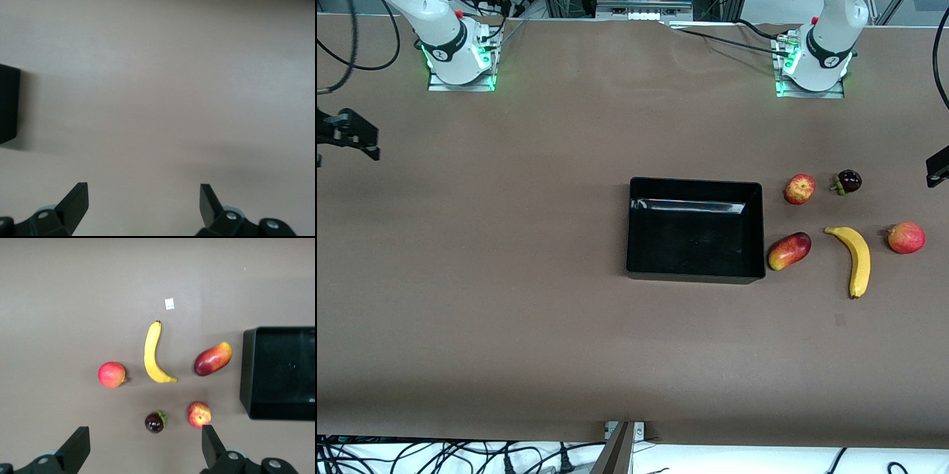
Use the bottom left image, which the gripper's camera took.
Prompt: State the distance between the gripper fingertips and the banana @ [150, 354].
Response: 39.7 cm.

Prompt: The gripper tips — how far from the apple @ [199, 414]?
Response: 40.6 cm.

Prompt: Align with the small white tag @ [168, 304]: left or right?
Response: Right.

